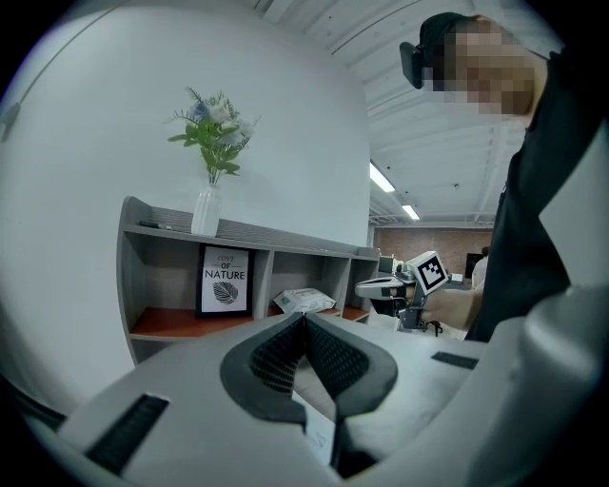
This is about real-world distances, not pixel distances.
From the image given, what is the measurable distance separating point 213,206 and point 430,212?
504.8cm

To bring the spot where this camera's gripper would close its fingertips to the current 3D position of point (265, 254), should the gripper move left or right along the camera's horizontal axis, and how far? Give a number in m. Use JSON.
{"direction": "left", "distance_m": 0.100}

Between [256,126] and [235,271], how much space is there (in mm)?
489

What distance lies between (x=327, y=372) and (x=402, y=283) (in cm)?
24.8

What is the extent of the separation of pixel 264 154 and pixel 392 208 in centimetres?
436.6

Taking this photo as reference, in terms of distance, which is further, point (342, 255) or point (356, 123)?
point (356, 123)

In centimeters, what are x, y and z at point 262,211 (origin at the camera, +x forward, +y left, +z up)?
(43.9, 13.1, 10.5)

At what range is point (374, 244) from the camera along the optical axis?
4.802m

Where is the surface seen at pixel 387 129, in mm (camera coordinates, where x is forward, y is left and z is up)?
(1424, -1102, 1507)

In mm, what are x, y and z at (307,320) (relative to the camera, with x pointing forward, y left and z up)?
(100, -3, -57)

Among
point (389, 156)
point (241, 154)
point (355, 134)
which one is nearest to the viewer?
point (241, 154)

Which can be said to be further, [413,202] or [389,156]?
[413,202]

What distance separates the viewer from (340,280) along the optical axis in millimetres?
532

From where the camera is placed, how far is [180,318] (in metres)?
0.272

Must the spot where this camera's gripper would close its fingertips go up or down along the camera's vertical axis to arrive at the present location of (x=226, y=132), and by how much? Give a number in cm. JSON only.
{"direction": "up", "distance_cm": 27.3}

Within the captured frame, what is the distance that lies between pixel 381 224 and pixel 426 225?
1462 mm

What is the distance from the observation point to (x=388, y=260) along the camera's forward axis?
248.0cm

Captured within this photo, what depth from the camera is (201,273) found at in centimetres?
32.5

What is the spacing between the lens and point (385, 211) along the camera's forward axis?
3.878 metres

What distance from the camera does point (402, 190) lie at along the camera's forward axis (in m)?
2.838

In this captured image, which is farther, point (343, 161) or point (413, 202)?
point (413, 202)

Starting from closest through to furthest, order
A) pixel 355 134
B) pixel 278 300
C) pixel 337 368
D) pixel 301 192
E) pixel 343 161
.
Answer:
pixel 337 368 < pixel 278 300 < pixel 301 192 < pixel 343 161 < pixel 355 134

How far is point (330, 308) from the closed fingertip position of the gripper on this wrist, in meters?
0.450

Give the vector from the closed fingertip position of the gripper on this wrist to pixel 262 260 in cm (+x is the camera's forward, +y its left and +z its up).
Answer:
(25.2, 11.5, 1.3)

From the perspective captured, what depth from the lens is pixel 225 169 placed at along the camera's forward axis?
0.287 metres

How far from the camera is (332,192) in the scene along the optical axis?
0.631 m

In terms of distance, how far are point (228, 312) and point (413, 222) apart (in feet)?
17.021
